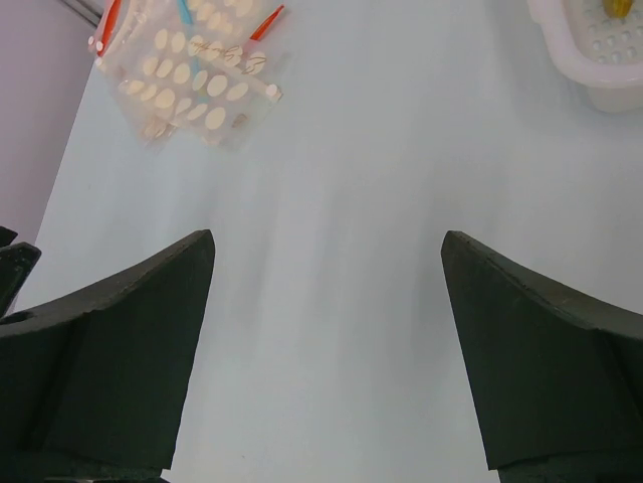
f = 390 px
In this image, which is closer: the spot at pixel column 188, row 148 or the spot at pixel column 501, row 302?
The spot at pixel column 188, row 148 and the spot at pixel column 501, row 302 differ in depth, and the closer of them is the spot at pixel column 501, row 302.
Say which is more distant from the camera: the spot at pixel column 319, row 304 or the spot at pixel column 101, row 332.
Between the spot at pixel column 101, row 332 and the spot at pixel column 319, row 304, the one that lies farther from the camera is the spot at pixel column 319, row 304.
How far is it from the spot at pixel column 319, row 304 over to the spot at pixel column 305, row 446?
The straight-line distance between the spot at pixel column 319, row 304 and the spot at pixel column 305, row 446 is 12.1 centimetres.
I'm checking: the spot at pixel column 65, row 349 further than 4 centimetres from the camera? Return a boolean.
True
